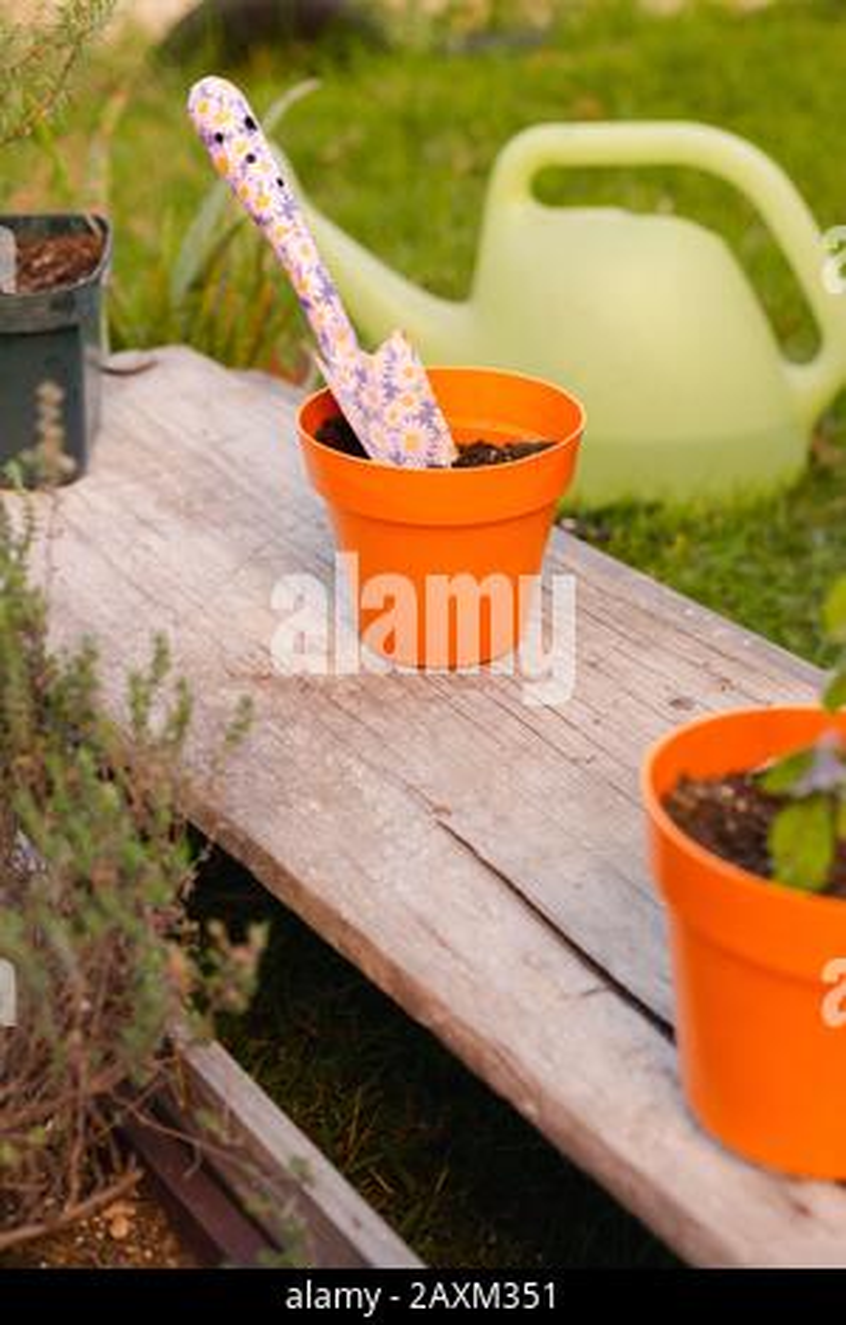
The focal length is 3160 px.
**Can the hand, opened 0.01 metres, get around the trowel handle at (269, 207)?**
No.

**How far is the orange flower pot at (449, 520) from the pink floral trowel at (342, 362) (meters)? No need to be exact. Reply in plain English.**
A straight line from the orange flower pot at (449, 520) to the pink floral trowel at (342, 362) would be 0.1 metres long.

